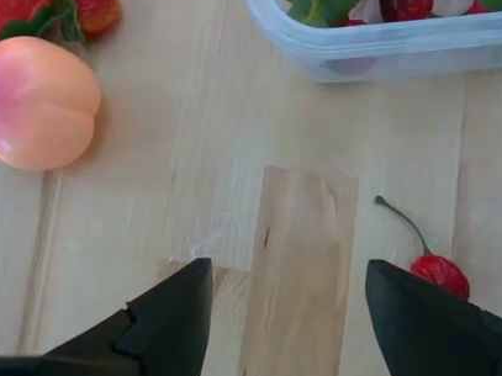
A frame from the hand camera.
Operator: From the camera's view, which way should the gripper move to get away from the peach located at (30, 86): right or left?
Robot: right
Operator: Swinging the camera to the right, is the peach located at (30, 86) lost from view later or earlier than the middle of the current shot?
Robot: earlier
